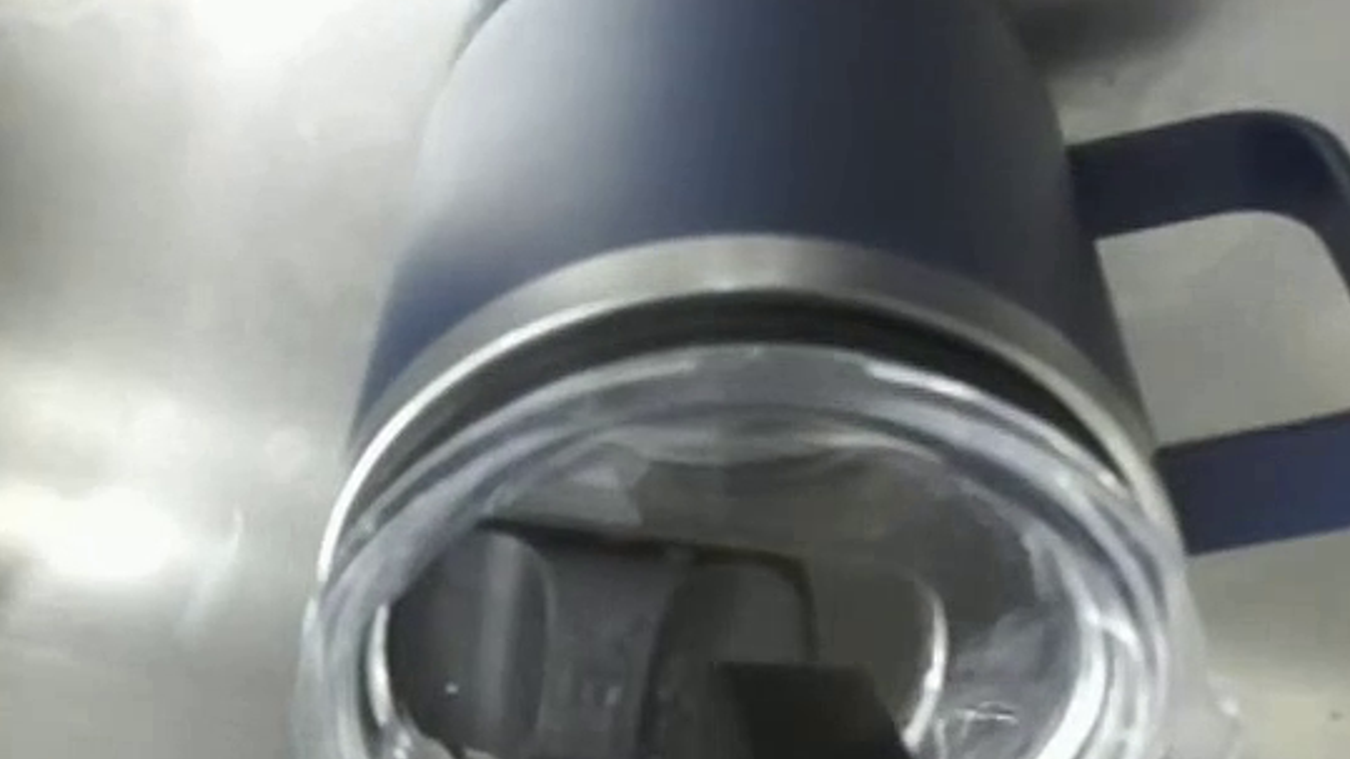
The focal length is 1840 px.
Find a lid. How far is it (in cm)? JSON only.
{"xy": [745, 502], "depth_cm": 17.8}
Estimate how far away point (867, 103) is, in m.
0.20
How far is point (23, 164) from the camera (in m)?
0.28
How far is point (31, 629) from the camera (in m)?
0.30
